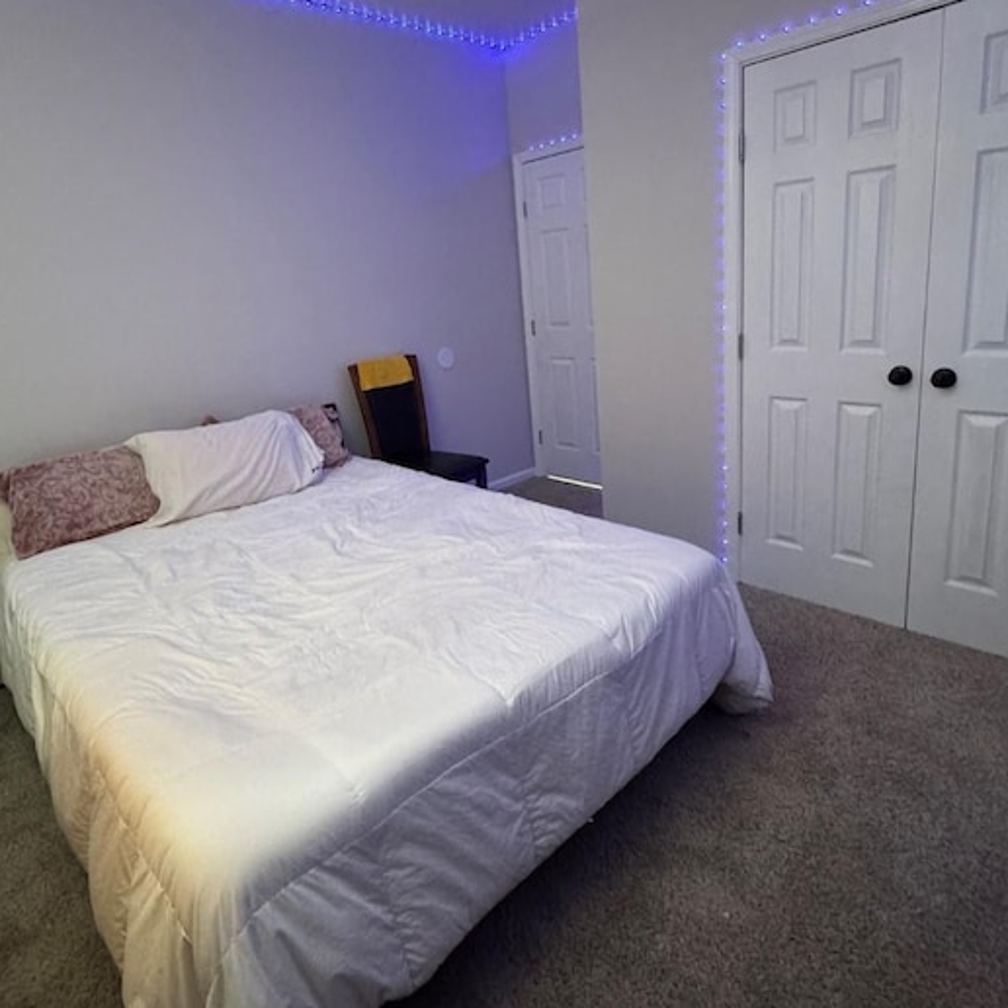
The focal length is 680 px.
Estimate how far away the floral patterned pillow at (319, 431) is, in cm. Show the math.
Opposite edges: (304, 406), (340, 467)
Actual size ≈ 33.0 cm
Apparent size = √((340 - 304)² + (467 - 406)²) = 71 px
Distance from the camera = focal length · actual size / apparent size = 680 · 33.0 / 71 = 316.1 cm
